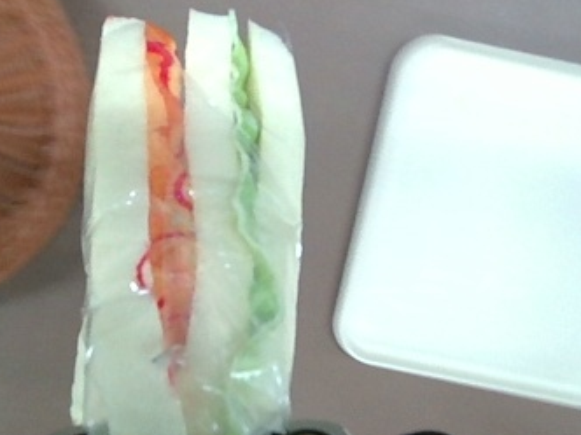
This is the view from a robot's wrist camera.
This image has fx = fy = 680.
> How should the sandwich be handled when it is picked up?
It should be gripped gently across its sides so that the soft bread and filling are not crushed.
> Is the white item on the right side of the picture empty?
Yes, nothing is visible on the part of it that is in view.
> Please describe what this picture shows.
The picture shows a sandwich in clear plastic wrap on a grey-brown surface, between a partly visible round brown object on the left and an empty white tray on the right.
> Estimate the distance between the camera and the sandwich at pixel 184,259. (Unit: cm) Round it.
about 12 centimetres
